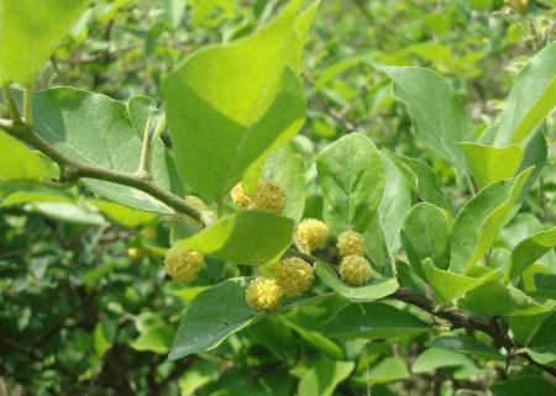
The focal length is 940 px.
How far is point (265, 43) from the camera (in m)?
0.18
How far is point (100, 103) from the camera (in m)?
0.24
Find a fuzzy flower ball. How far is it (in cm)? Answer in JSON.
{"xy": [294, 275], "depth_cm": 22.7}
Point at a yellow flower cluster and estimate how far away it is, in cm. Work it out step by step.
Pixel: (279, 285)
Opposite edges: (248, 304), (310, 265)
Size in the image = √((310 - 248)² + (304 - 265)²) = 73 px
Physical size ≈ 1.8 cm
Depth = focal length · physical size / size in the image = 940 · 1.8 / 73 = 23.2 cm
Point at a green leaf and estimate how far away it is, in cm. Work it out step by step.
Pixel: (101, 142)
Opposite edges: (15, 91), (172, 211)
Size in the image = √((172 - 15)² + (211 - 91)²) = 198 px
Physical size ≈ 5.0 cm
Depth = focal length · physical size / size in the image = 940 · 5.0 / 198 = 23.7 cm
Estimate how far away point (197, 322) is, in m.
0.23
